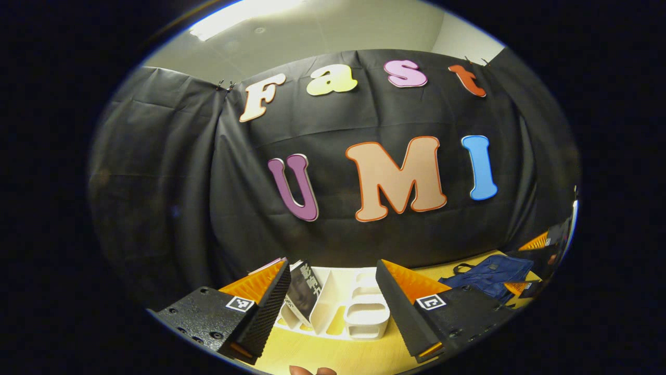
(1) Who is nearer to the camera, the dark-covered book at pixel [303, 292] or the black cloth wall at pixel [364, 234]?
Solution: The dark-covered book
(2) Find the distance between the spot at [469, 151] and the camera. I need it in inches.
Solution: About 17.9 in
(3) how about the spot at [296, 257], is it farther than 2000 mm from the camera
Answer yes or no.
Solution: No
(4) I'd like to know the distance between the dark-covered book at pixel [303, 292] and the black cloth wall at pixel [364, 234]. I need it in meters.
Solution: About 0.334 m
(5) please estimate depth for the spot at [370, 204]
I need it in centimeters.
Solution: About 56.9 cm
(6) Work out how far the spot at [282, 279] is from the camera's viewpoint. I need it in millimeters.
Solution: About 111 mm
